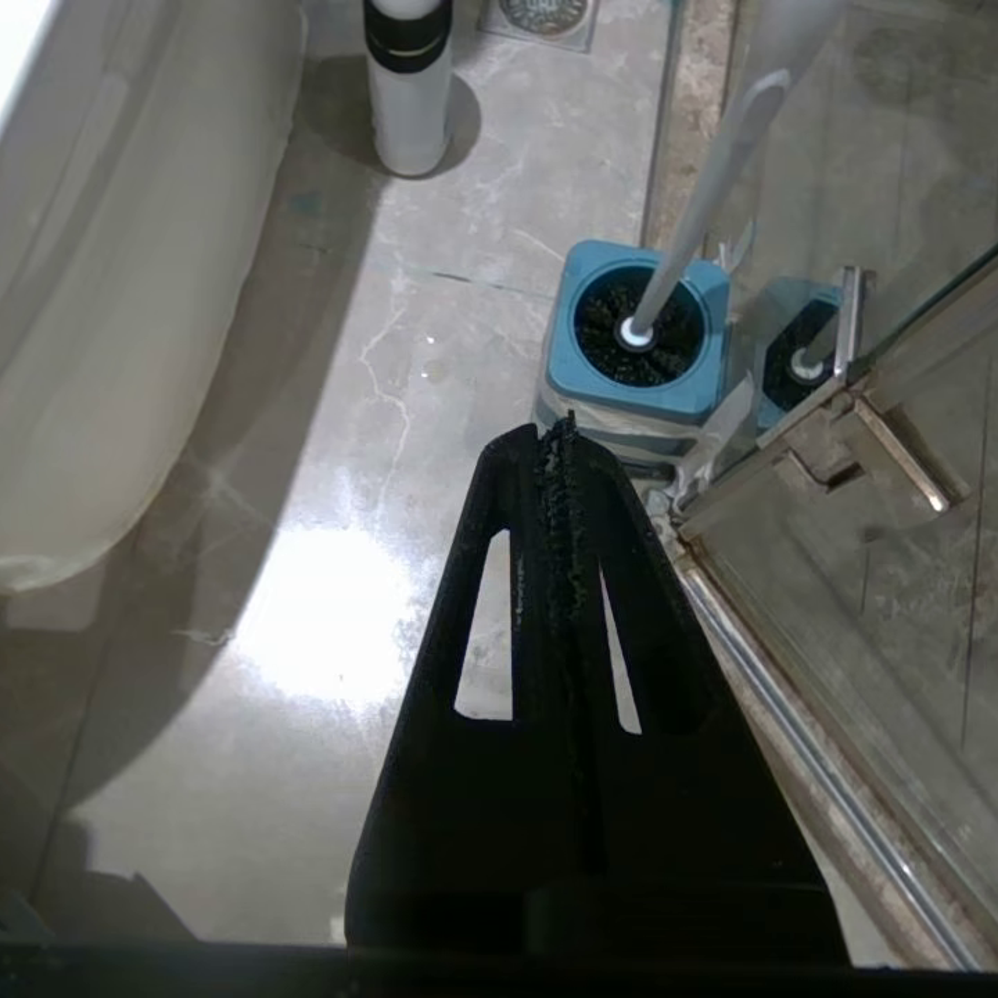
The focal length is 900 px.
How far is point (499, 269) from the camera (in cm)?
73.1
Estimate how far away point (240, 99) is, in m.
0.611
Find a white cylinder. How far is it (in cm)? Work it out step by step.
Pixel: (395, 71)
Edges: (370, 88), (449, 88)
Size in the image = 449 - 370 = 79 px
Physical size ≈ 5.7 cm
Distance = focal length × physical size / size in the image = 900 × 5.7 / 79 = 64.9 cm
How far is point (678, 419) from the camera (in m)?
0.525
